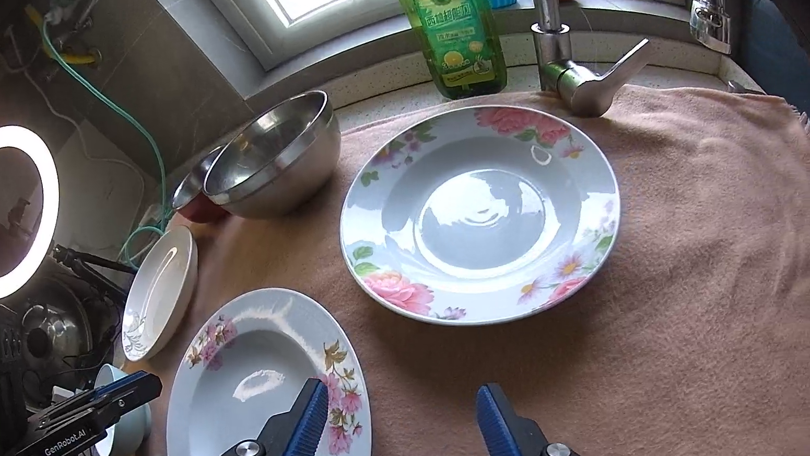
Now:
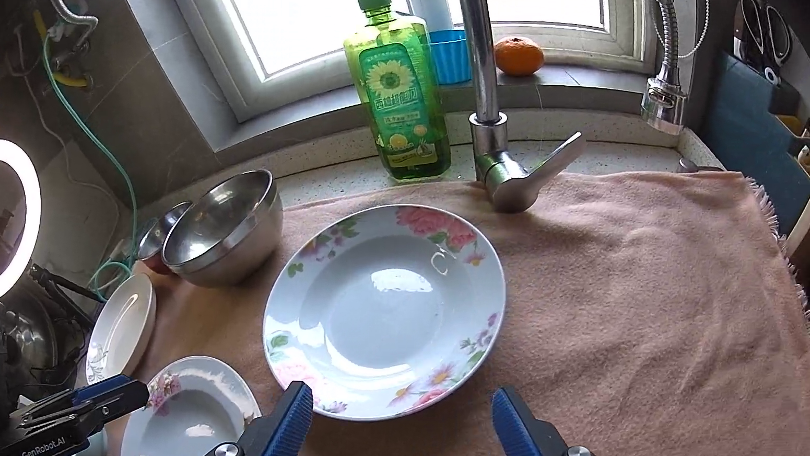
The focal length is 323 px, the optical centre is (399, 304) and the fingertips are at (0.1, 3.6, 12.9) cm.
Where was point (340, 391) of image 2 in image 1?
[452, 296]
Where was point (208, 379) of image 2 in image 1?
[269, 318]
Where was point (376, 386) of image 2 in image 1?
[495, 287]
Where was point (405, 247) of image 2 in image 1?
[490, 148]
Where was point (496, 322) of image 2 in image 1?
[615, 208]
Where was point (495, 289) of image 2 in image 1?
[604, 177]
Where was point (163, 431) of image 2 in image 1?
[217, 387]
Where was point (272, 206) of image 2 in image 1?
[329, 125]
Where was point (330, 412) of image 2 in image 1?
[447, 320]
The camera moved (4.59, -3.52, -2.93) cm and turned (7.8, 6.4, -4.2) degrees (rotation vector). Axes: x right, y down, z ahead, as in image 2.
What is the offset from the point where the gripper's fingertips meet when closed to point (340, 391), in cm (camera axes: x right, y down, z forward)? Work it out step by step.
Match in image 1: (452, 296)
Lens distortion: small
Corrected for the turn = (452, 296) rotated by (-7.8, -6.4, 4.2) degrees = (414, 343)
Shift in x = 414 - 340 = 74 px
Pixels from centre = 414 - 399 = 15 px
Depth = (focal length · move right - pixels from centre · move ahead) / shift = (323 · 4.59 - 15 · (-2.93)) / 74 = (1482.57 - (-43.95)) / 74 = 1526.52 / 74 = 20.6 cm
Right of the camera ≈ -3.9 cm
Down from the camera ≈ 5.7 cm
From the fingertips = (right, down, depth) - fingertips = (-3.9, 5.7, 20.6) - (0.1, 3.6, 12.9) = (-4.0, 2.1, 7.7) cm
Between the fingers? no
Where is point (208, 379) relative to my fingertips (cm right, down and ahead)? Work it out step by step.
Match in image 1: (269, 318)
Lens distortion: too large to triangulate
Depth ≈ 23.1 cm
Right of the camera ≈ -16.1 cm
Down from the camera ≈ 6.3 cm
From the fingertips = (right, down, depth) - fingertips = (-16.1, 6.3, 23.1) - (0.1, 3.6, 12.9) = (-16.2, 2.7, 10.2) cm
Between the fingers? no
